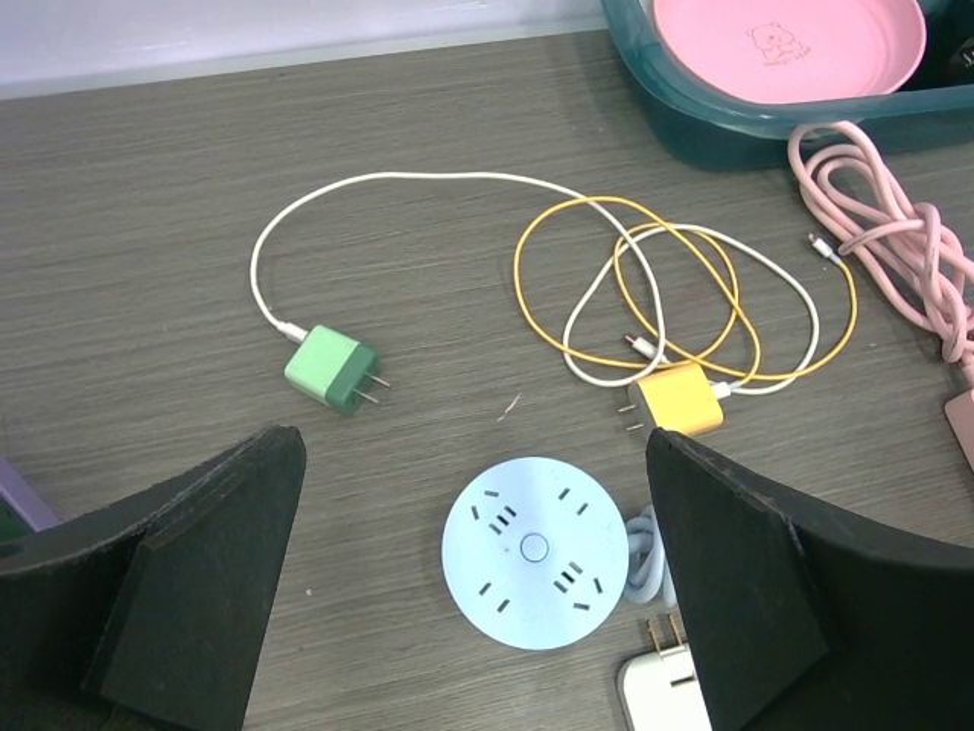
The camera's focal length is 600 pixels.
(1) After exchanging the two side halves of this picture, would the left half contain the yellow plug at [674, 399]?
Solution: yes
(2) After flipping this image so left swaps with right, is the yellow plug at [674, 399] on the right or left?
Solution: left
(3) To put the round blue socket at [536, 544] on the opposite side of the green plug at [332, 369] in the camera's view, should it be moved right or left?
Solution: left
